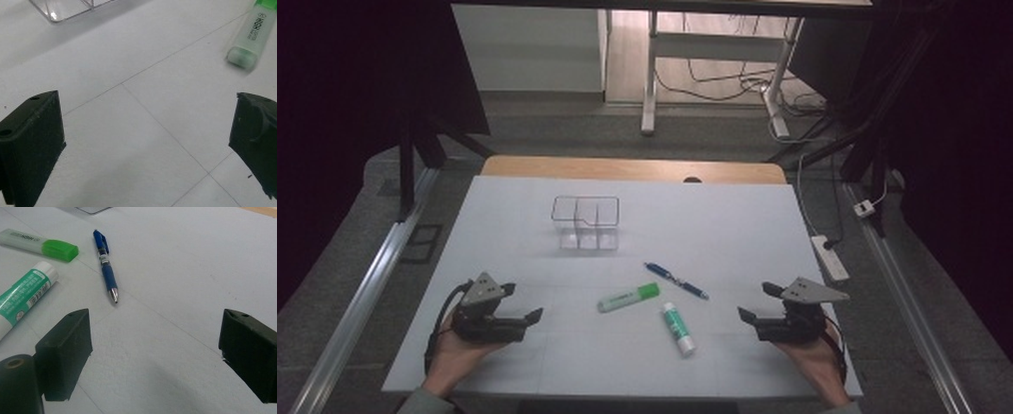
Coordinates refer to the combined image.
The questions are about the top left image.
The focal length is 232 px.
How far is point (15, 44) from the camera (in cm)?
19.5
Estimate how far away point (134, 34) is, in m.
0.211
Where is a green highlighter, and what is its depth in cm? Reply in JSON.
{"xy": [256, 32], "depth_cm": 19.8}
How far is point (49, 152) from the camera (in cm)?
9.3
